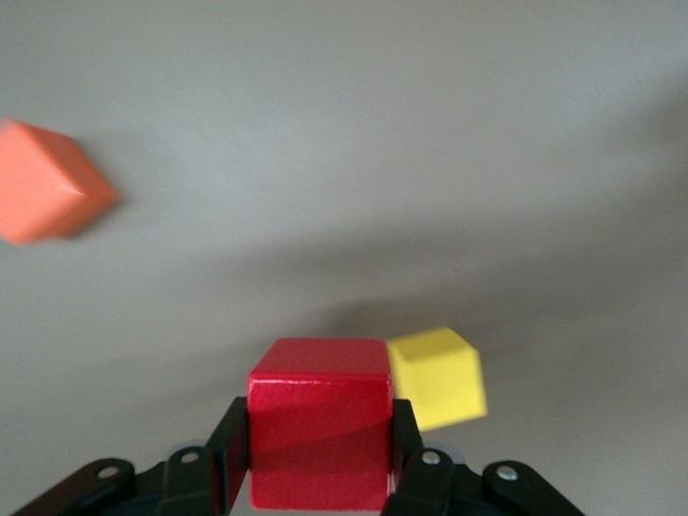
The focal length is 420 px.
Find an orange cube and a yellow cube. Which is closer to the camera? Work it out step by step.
Orange cube: at (48, 197), depth ~ 22.7 cm
Yellow cube: at (436, 380), depth ~ 27.8 cm
Depths: 22.7 < 27.8
Closer: orange cube
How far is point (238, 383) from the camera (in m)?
0.307
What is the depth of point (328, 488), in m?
0.146
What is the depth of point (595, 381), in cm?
34.2
